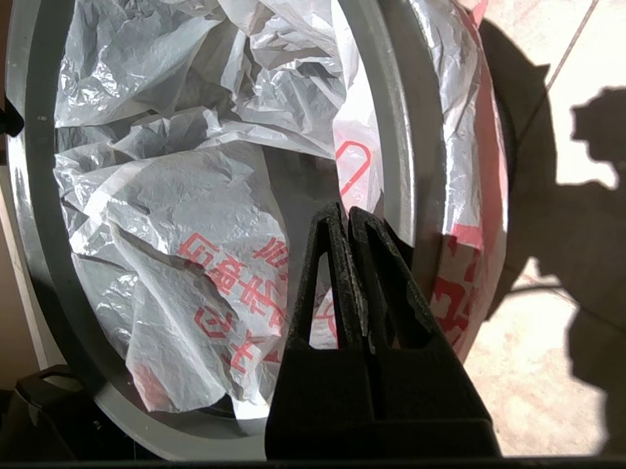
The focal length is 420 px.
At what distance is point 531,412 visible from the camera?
37.2 centimetres

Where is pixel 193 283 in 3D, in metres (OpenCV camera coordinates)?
(-0.066, 0.027, 0.232)

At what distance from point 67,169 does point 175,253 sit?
3.37 inches

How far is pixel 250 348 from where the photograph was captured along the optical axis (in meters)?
0.219

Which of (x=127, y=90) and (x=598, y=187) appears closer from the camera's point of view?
(x=127, y=90)

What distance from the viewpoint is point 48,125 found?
0.242 m

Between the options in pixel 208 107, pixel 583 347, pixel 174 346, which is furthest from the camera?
pixel 583 347

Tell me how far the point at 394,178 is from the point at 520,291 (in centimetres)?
29.2

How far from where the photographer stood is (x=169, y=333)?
22.8 cm

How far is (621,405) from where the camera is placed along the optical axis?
329mm

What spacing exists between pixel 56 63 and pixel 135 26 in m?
0.049

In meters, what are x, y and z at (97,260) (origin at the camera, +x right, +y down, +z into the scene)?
(-0.129, 0.016, 0.249)

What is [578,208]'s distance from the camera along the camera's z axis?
324 mm

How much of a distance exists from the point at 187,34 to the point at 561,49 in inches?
10.61

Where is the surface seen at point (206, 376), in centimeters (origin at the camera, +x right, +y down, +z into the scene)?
(-5.4, 7.2, 21.3)

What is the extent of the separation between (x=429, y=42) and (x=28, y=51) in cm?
20.6

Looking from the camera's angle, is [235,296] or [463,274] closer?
[463,274]

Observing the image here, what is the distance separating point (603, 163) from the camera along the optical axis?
309 mm

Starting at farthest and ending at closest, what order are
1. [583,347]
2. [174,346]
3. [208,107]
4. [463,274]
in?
[583,347], [208,107], [174,346], [463,274]

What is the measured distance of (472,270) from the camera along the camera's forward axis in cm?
13.2

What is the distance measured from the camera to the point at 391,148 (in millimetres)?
120

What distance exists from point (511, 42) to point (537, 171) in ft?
0.344
